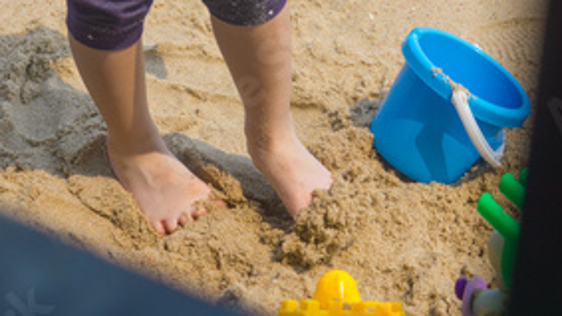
A straight line from point column 354, row 6 to the blue plastic bucket at column 445, row 112 would be 0.34 m long.
The blue plastic bucket at column 445, row 112 lies at roughly 1.64 m from the camera.
The distance from the camera to point column 68, row 237 is 1.61 m.
Between point column 209, row 189 and point column 354, row 6, the one more in the foreground is point column 209, row 189.
